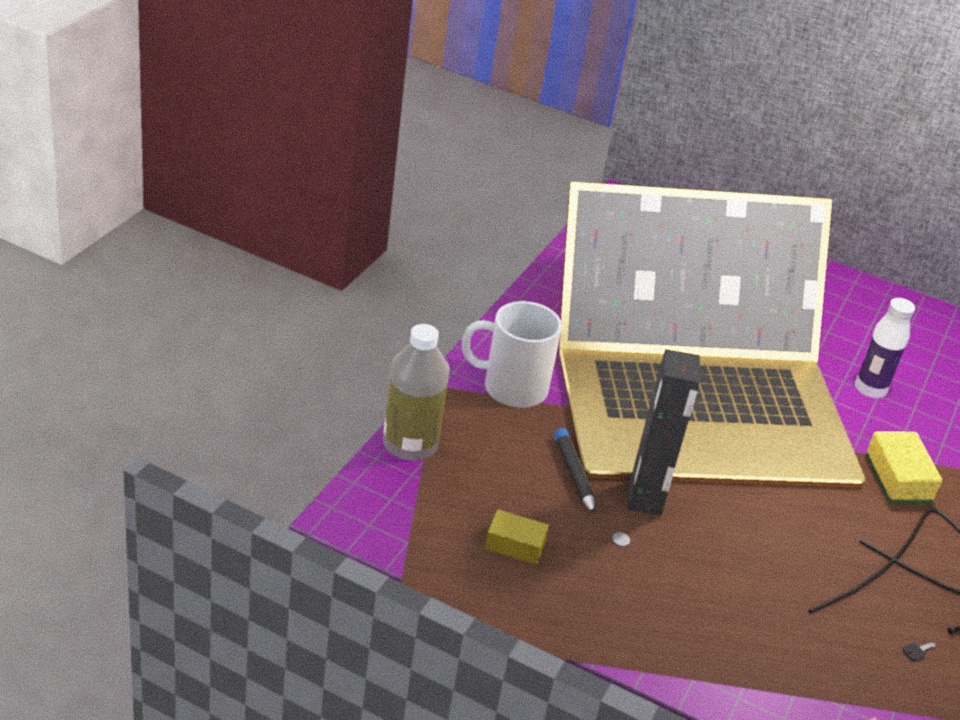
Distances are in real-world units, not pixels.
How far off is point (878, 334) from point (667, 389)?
43.1 cm

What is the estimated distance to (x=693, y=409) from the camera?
177.3 cm

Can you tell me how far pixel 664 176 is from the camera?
7.108 feet

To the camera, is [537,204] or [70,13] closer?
[70,13]

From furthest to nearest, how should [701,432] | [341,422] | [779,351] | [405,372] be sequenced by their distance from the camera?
[341,422] > [779,351] > [701,432] > [405,372]

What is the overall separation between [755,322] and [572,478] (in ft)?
1.265

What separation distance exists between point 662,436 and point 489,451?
0.227m

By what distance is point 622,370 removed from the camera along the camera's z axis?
5.960 ft

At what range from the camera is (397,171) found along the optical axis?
335.3 cm

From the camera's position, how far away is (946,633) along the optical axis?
1544 millimetres

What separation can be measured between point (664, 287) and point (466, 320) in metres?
1.115

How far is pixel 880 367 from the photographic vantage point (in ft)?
6.001

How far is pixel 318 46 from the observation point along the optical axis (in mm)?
2647

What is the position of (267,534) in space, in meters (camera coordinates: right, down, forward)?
(-0.173, 0.142, 1.152)

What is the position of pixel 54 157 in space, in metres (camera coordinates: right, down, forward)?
(-0.824, -0.392, 2.739)

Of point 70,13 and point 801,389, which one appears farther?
point 70,13

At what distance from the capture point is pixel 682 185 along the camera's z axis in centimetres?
216.0
